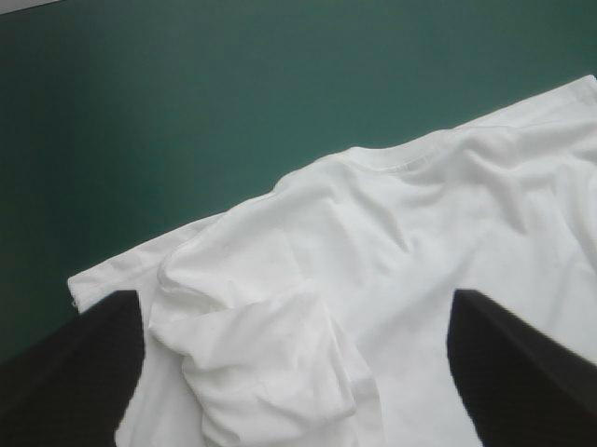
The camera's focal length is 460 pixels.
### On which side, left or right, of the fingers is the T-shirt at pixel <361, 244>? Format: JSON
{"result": "right"}

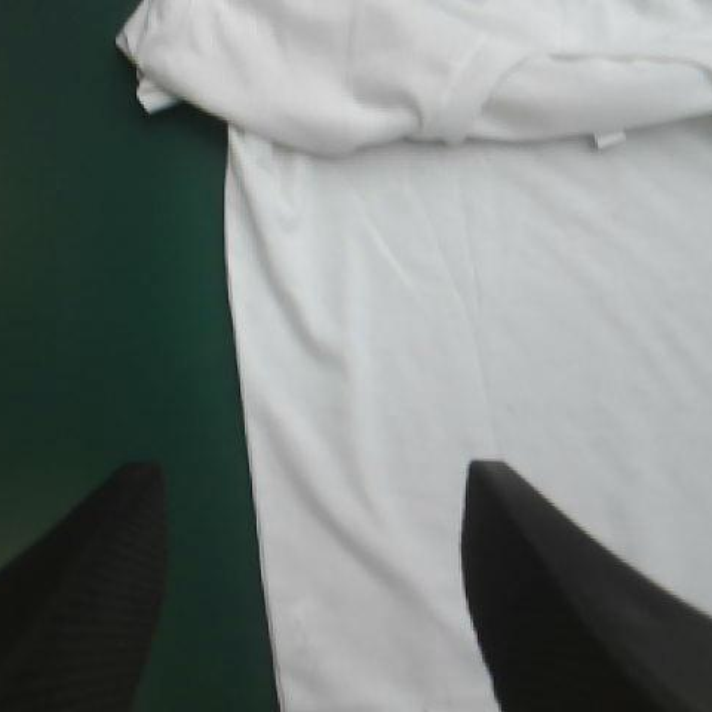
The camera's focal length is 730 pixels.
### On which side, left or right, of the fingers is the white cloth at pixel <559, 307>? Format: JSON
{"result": "right"}

